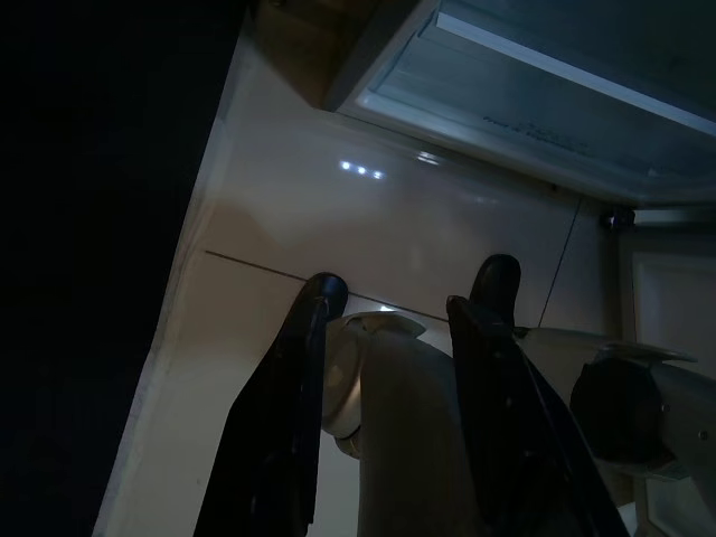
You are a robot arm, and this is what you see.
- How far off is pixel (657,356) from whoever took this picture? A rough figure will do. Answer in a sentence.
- It's about 34 cm away.
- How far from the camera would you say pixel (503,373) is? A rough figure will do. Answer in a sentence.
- It's 8 cm away.
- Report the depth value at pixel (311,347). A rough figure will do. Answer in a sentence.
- The depth is 9 cm.
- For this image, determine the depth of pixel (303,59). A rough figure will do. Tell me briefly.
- Somewhere near 62 cm.
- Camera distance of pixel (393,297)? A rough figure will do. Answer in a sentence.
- Pixel (393,297) sits about 69 cm away.
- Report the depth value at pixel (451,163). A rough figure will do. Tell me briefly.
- Estimated at 68 cm.
